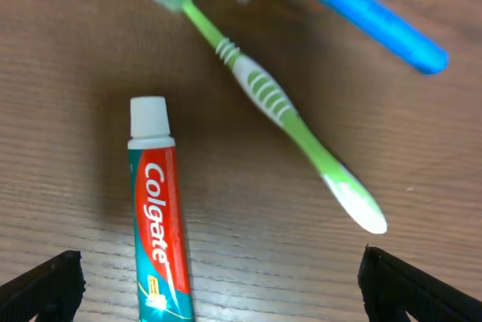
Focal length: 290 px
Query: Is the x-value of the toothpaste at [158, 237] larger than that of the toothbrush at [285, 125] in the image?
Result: no
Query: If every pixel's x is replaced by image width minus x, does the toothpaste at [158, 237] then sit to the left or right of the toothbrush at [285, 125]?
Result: right
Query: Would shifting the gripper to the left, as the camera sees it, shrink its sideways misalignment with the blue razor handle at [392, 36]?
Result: no
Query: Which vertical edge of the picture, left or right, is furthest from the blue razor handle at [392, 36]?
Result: left
